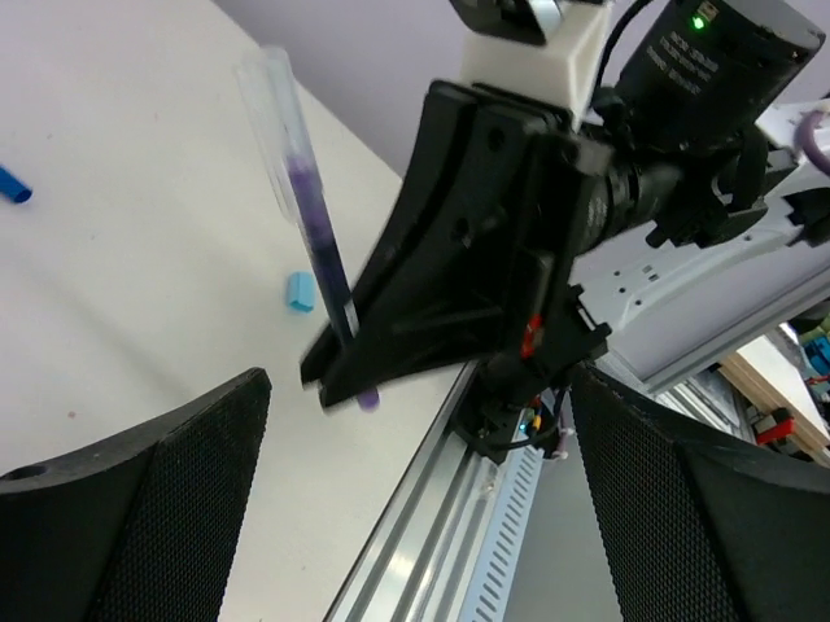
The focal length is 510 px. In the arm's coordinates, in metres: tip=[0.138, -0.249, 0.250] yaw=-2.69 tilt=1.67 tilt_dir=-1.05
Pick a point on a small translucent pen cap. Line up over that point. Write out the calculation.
Small translucent pen cap: at (278, 126)
Going straight down, the gripper lands at: (176, 603)
Offset right in the image ≈ -0.064 m, after correcting for the viewing angle (in raw pixels, the point is right of the landing spot)
Offset up in the image ≈ 0.037 m
Image right, in the arm's axes = (cos(yaw), sin(yaw)) = (cos(-2.69), sin(-2.69)) = (-0.900, -0.436)
Image up, in the arm's axes = (-sin(yaw), cos(yaw)) = (0.436, -0.900)
Move = offset right × image right + offset up × image up = -0.064 × (-0.900, -0.436) + 0.037 × (0.436, -0.900) = (0.074, -0.005) m
Target = tip + move = (0.138, -0.249) + (0.074, -0.005) = (0.212, -0.254) m
Distance to move = √(0.074² + (-0.005)²) = 0.074 m
Lined up before the move (within 0.02 m)? 0.074 ≥ 0.02, so no
